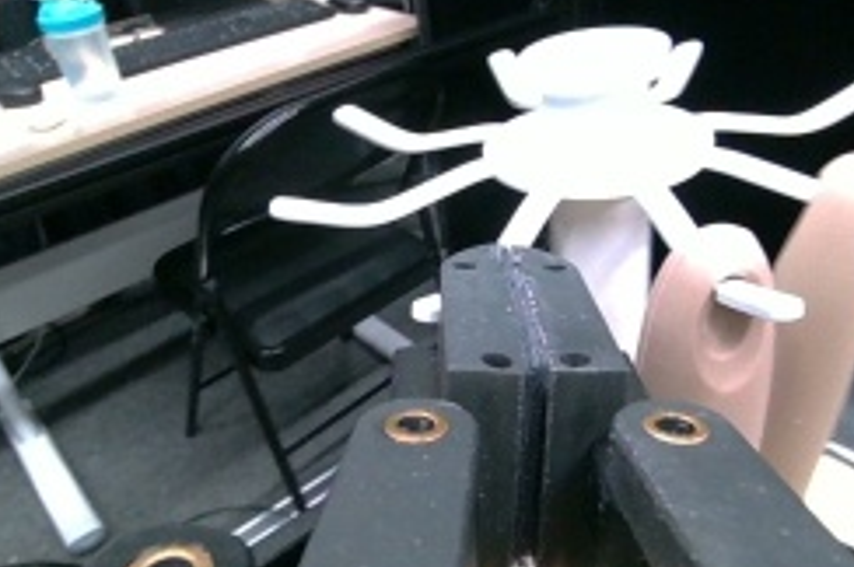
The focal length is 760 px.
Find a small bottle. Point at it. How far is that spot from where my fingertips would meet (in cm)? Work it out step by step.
Where the fingertips would meet: at (518, 325), depth ≈ 11.2 cm
Small bottle: at (71, 15), depth ≈ 111.7 cm
Ahead = object depth - fingertip depth = 111.7 - 11.2 = 100.5 cm
Right of the fingertips ≈ -57.1 cm
Down from the fingertips ≈ -44.1 cm
Distance = √(ahead² + right² + down²) = √(100.5² + (-57.1)² + (-44.1)²) = 123.7 cm
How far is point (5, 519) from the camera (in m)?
1.496
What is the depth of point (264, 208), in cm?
111.1
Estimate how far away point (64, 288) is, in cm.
159.5
